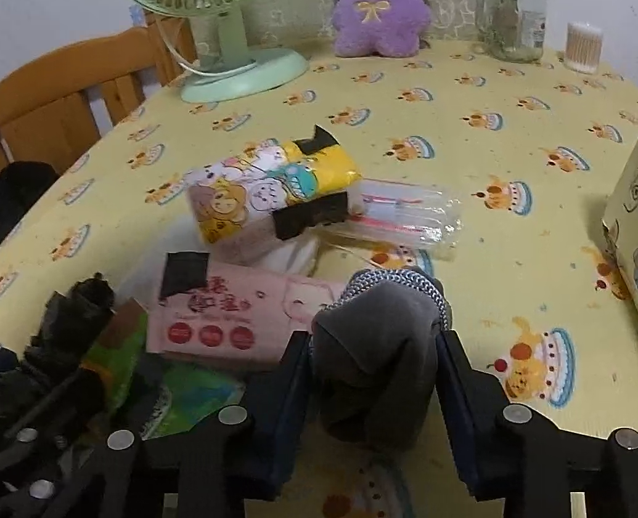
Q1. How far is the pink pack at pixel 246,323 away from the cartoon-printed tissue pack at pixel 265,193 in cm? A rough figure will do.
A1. 5 cm.

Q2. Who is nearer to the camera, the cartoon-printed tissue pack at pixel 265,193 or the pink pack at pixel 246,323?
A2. The pink pack.

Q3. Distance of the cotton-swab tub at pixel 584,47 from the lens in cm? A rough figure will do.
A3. 37 cm.

